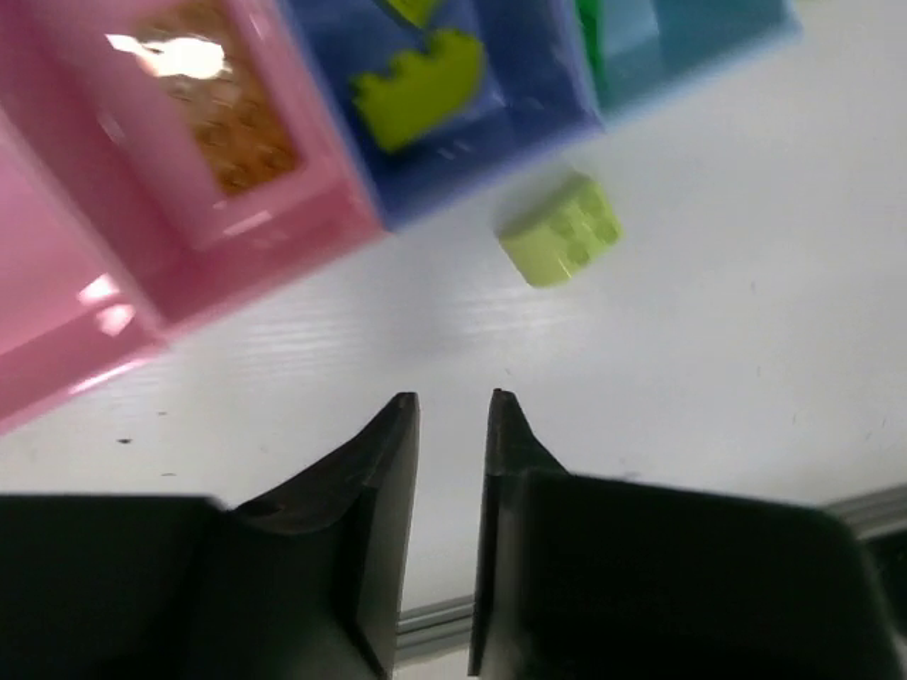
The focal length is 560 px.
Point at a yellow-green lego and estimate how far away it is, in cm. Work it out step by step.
Position in the image: (430, 85)
Edges: (365, 121), (484, 52)
Apparent size = √((484 - 365)² + (121 - 52)²) = 138 px
True size ≈ 4.7 cm
Distance = focal length · true size / apparent size = 560 · 4.7 / 138 = 19.1 cm
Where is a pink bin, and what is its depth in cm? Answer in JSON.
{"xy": [128, 248], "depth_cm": 16.8}
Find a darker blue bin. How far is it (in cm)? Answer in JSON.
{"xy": [533, 105], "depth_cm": 19.9}
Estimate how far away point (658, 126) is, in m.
0.258
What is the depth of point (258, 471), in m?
0.280
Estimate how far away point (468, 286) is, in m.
0.267
